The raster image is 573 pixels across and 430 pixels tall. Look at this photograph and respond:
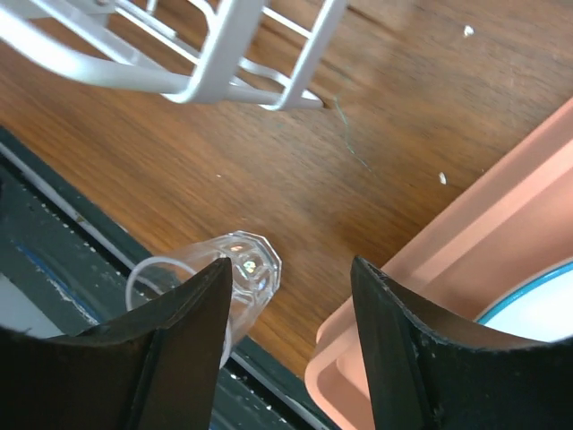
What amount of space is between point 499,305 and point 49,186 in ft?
1.125

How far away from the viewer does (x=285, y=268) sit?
221 mm

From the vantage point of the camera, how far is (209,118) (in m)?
0.215

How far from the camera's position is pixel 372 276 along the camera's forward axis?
0.374 feet

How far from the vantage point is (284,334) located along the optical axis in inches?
9.23

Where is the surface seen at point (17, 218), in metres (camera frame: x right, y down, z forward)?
(-0.257, -0.002, 0.323)

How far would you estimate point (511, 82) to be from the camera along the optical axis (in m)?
0.148

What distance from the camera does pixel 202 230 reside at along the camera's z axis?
24.0 centimetres

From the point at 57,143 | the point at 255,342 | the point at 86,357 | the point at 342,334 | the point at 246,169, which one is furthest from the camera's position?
the point at 57,143

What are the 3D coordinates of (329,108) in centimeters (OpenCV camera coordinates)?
(1.9, -5.8, 18.3)

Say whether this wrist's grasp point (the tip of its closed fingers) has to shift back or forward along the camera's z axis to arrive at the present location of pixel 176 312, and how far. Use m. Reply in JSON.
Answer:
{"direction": "back", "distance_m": 0.064}

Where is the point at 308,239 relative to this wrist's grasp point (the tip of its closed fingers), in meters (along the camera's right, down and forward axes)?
(0.010, -0.007, 0.059)

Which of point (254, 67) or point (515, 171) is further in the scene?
point (254, 67)

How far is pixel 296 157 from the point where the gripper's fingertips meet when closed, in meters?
0.073

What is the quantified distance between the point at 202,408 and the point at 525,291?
12.0cm

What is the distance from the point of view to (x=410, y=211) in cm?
18.0

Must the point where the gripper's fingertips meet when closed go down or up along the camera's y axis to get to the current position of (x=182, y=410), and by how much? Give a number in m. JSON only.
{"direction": "down", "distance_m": 0.027}

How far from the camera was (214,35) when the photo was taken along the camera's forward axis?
0.276 ft

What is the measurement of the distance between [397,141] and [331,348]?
0.108 meters

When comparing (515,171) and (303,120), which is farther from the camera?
(303,120)

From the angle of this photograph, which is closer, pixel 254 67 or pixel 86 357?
pixel 86 357

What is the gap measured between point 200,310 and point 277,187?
0.120 meters

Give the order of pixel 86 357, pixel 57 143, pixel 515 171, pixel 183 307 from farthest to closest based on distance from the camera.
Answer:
pixel 57 143
pixel 515 171
pixel 183 307
pixel 86 357

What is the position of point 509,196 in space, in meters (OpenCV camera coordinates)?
(0.079, -0.009, 0.128)

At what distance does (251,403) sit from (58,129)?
260 millimetres

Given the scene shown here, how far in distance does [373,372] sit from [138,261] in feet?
0.748

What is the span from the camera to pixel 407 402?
0.242 ft
